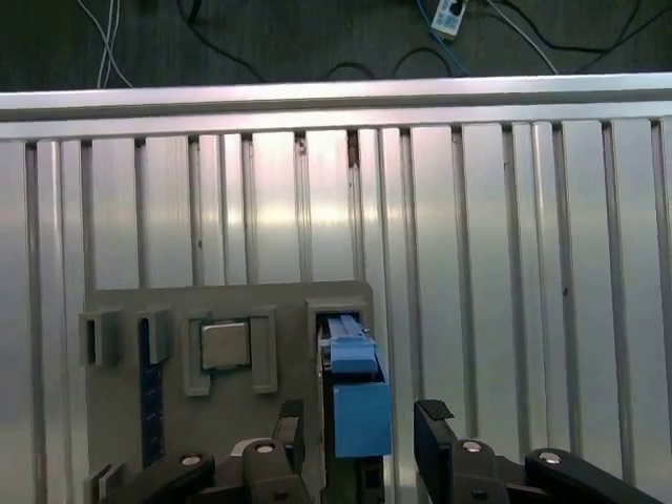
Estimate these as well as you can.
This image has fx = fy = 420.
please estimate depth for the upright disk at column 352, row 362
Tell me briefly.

I'd say 14.9cm.

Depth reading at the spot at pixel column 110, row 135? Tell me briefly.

Close to 31.1cm.

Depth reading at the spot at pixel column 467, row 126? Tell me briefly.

Maybe 32.1cm.

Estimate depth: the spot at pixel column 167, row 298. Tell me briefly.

Somewhere near 29.9cm.

